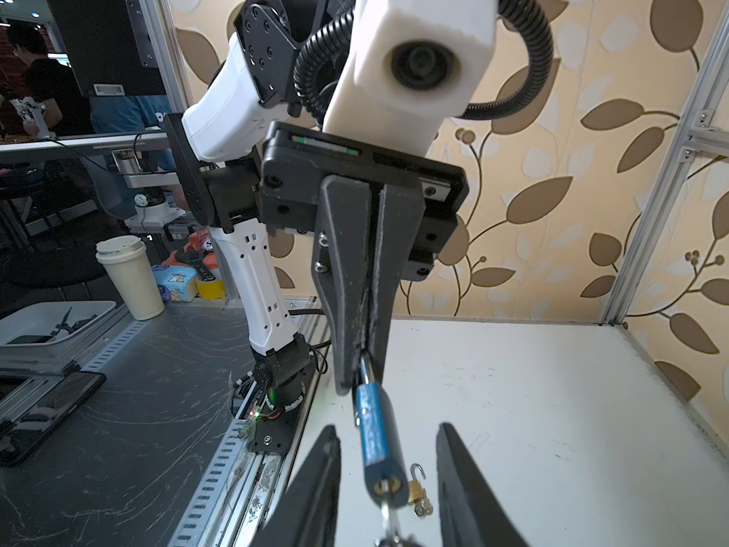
[request] How far does point <516, 166> lie from the point of view of this shot?
[reply] Approx. 64 cm.
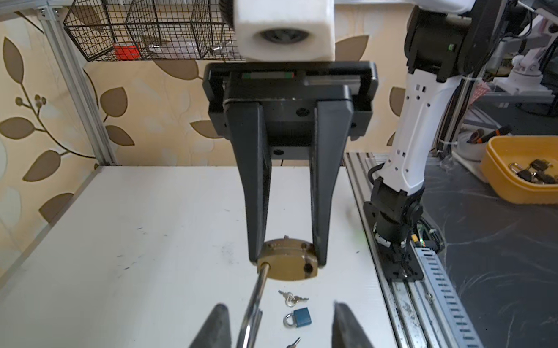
[request] How far does point <98, 64> lie from the point of view of this shot?
[reply] Approx. 74 cm.
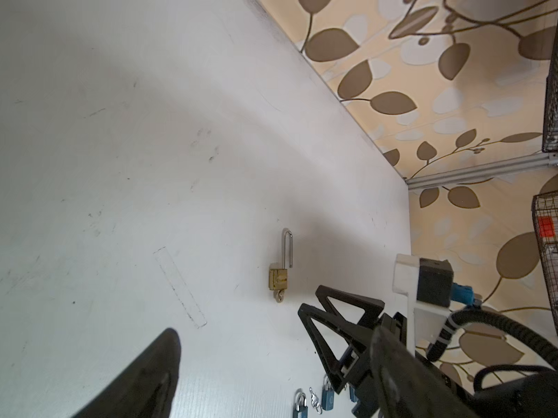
[request] How far does point <544, 184> lie from the point of view of this shot?
[reply] Approx. 69 cm.
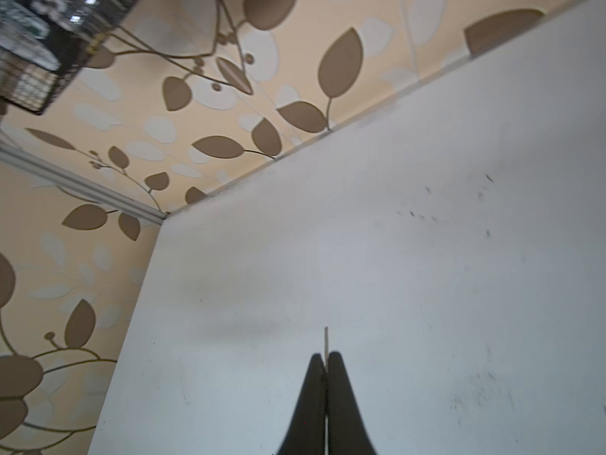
[request] How far does point <178, 442> lie from the point of view of this shot?
[reply] Approx. 46 cm.
